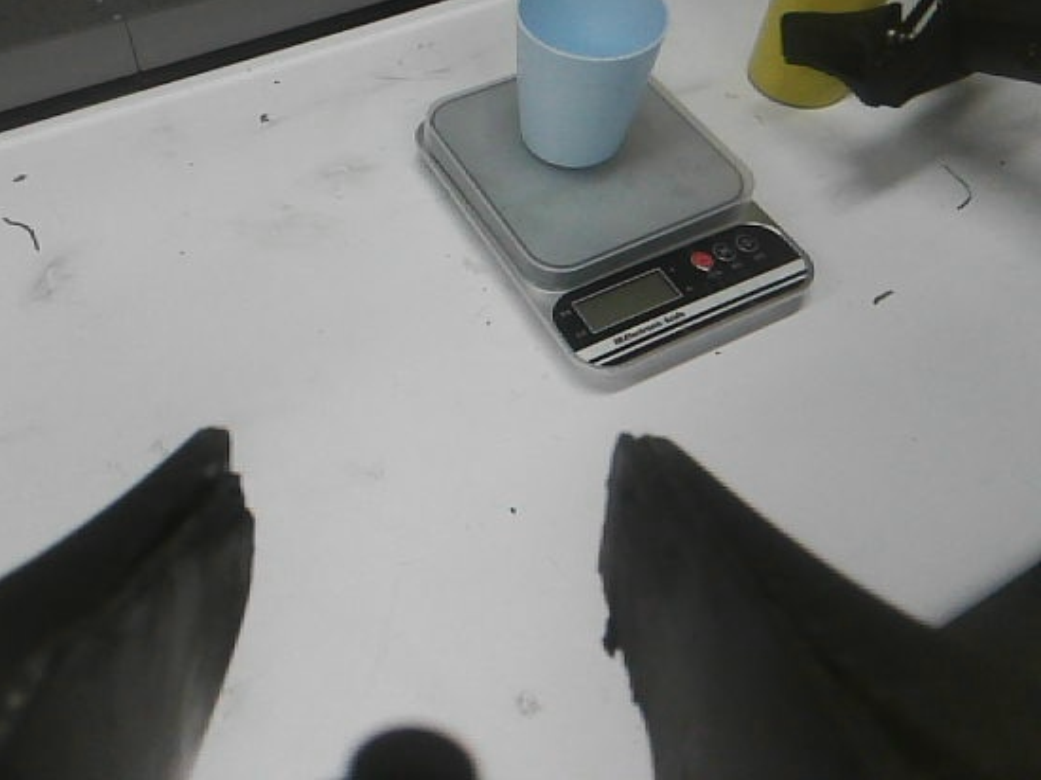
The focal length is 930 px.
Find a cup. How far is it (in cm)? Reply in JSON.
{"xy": [593, 23], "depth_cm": 49.0}
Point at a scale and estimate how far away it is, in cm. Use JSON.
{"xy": [644, 258], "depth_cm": 48.1}
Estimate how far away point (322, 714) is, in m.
0.36
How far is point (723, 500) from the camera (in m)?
0.10
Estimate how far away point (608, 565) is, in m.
0.12
